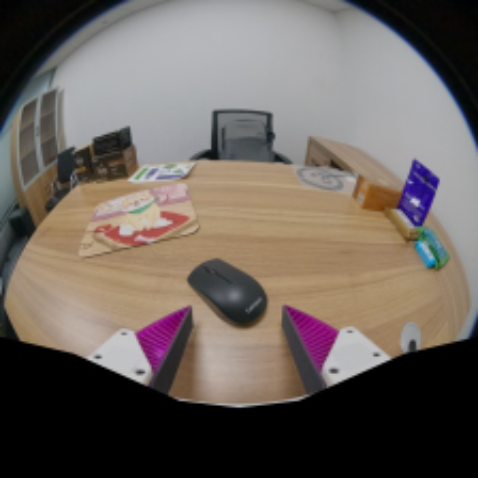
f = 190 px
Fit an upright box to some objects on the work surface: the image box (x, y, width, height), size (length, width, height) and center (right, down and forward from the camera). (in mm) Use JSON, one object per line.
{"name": "black computer mouse", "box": [188, 258, 79, 66], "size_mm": [100, 55, 33], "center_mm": [-13, 64, 220]}

